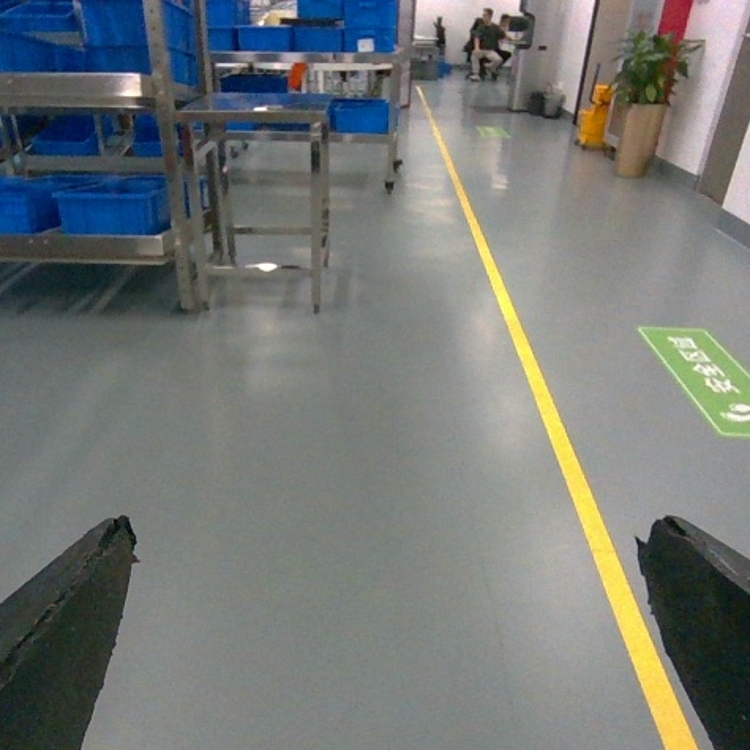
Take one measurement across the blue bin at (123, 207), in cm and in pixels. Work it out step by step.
True size ~ 39.0 cm
Edges: (61, 210), (168, 205)
Size in pixels = sqrt((168 - 61)**2 + (210 - 205)**2) = 107 px
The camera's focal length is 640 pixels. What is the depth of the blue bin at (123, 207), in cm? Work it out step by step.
Distance from the camera = focal length * true size / size in pixels = 640 * 39.0 / 107 = 233.3 cm
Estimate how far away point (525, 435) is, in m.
1.864
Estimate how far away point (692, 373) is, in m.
2.199
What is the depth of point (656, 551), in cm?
9.8
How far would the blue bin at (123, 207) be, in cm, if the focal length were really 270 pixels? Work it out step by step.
Distance from the camera = focal length * true size / size in pixels = 270 * 39.0 / 107 = 98.4 cm
